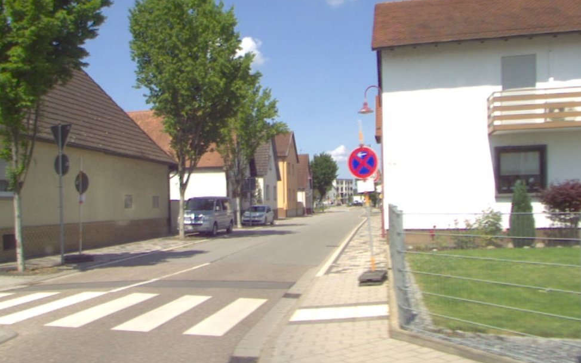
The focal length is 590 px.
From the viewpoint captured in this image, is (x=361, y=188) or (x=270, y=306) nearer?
(x=270, y=306)

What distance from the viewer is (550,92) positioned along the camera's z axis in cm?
1880

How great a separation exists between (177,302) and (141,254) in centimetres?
1006

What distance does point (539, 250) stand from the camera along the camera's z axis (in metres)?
15.5

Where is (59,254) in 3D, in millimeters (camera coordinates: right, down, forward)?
(-7652, 2304, 18607)

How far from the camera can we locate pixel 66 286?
11635 mm

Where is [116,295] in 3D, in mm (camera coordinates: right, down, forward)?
(-3083, 1949, 10052)

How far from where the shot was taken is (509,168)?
62.3ft

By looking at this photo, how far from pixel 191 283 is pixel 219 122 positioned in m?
19.3

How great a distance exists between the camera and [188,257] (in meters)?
17.7

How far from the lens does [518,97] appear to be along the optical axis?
62.5 feet

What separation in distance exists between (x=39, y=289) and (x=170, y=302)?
362cm

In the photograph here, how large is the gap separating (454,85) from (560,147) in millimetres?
3597

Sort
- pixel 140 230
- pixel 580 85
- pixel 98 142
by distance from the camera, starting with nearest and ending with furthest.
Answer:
pixel 580 85 → pixel 98 142 → pixel 140 230

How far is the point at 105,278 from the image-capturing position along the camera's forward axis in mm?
12754

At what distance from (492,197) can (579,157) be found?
2.66 meters

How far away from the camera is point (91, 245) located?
22294 mm

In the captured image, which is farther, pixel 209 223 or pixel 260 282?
pixel 209 223

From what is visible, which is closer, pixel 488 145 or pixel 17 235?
pixel 17 235

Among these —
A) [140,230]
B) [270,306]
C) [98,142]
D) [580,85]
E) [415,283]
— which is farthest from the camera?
[140,230]

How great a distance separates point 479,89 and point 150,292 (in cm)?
1286

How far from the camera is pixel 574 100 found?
61.4ft

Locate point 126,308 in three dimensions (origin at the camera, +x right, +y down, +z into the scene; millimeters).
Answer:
(-2560, 1898, 8814)
